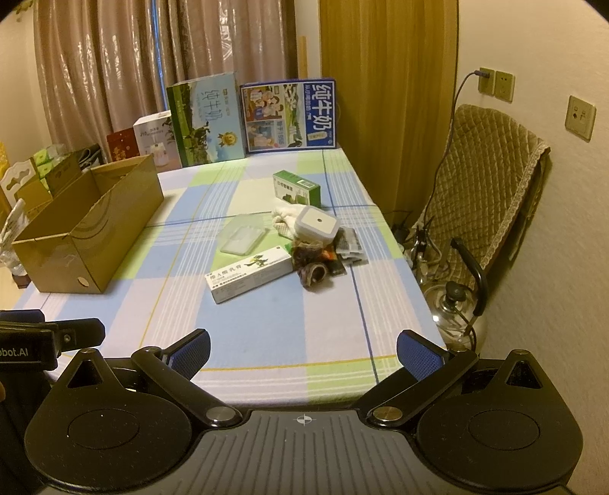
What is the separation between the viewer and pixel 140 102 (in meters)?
1.386

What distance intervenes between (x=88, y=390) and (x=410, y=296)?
0.390m

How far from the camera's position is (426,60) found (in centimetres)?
74.4

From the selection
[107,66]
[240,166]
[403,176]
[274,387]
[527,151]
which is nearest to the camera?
[274,387]

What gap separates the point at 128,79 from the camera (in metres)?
1.257

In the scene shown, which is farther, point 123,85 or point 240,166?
point 123,85

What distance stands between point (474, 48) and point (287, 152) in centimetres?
76.6

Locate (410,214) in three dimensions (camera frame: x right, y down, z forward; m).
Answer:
(0.464, -0.212, 1.171)

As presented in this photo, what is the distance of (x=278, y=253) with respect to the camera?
1.406 feet

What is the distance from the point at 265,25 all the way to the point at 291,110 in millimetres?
1045

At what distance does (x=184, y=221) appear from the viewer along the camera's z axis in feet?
1.884

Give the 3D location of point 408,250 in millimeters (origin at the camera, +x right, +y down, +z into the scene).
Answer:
(349, -41, 908)

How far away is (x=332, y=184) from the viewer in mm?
660

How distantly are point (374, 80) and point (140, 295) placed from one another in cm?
91.8

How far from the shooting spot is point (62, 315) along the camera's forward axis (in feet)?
1.199

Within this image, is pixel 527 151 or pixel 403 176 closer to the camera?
pixel 527 151

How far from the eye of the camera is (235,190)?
66.7cm

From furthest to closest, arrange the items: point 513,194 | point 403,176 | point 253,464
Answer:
point 403,176, point 513,194, point 253,464

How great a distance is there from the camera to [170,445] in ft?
0.141

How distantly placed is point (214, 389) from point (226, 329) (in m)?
0.088

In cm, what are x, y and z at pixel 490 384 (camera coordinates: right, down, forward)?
(5.1, 3.3, 6.0)

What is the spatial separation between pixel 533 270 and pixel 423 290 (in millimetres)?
383

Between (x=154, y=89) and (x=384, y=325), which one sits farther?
(x=154, y=89)
